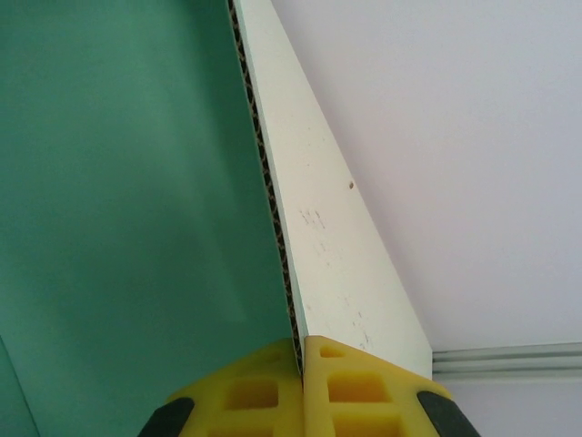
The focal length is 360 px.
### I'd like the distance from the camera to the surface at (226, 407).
approx. 6.6 centimetres

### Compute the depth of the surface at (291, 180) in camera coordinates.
approx. 33.3 centimetres

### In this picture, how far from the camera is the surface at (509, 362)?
approx. 51.2 centimetres

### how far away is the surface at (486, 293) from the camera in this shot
approx. 46.7 centimetres

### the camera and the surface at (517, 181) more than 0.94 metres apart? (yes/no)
no

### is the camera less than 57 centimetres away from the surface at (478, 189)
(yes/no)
yes

